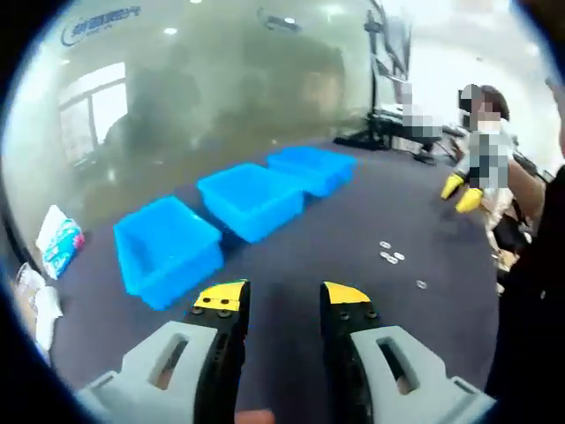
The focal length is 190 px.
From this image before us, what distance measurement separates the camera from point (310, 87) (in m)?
0.66

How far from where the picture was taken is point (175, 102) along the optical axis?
0.36 m

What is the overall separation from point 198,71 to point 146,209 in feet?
1.27

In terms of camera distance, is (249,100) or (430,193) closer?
(430,193)

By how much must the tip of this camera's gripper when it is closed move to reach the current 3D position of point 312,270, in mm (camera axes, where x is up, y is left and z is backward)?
(-25, -31, -81)

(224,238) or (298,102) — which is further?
(298,102)

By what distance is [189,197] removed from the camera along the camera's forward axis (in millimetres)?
380

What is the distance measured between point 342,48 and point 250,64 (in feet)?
1.85

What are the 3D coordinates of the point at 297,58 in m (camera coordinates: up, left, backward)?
(0.574, -0.033, -0.570)

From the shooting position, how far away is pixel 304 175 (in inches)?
13.55

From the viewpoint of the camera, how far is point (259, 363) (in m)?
0.12

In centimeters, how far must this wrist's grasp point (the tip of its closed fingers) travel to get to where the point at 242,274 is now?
9.9

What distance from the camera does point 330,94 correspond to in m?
0.74

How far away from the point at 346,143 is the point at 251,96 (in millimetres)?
386

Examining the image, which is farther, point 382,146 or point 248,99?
point 382,146

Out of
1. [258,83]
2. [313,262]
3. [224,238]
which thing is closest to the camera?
[313,262]

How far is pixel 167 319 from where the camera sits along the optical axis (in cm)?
14.1

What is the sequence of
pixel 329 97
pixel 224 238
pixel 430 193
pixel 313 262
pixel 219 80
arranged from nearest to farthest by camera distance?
pixel 313 262, pixel 224 238, pixel 430 193, pixel 219 80, pixel 329 97

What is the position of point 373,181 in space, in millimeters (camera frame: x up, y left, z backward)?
(55, -198, -401)

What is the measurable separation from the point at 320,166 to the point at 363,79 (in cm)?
80.4

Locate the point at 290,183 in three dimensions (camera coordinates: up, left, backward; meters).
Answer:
(0.035, -0.002, -0.297)

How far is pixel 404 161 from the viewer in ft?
1.75

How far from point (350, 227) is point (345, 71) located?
0.89 metres

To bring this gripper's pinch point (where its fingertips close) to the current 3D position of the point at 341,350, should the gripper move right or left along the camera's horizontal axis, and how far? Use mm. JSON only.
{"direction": "right", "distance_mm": 21}

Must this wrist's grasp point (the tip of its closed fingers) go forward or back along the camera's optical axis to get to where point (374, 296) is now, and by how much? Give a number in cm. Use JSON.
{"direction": "forward", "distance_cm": 4.2}

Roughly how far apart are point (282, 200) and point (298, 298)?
12.9cm

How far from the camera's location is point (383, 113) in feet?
1.96
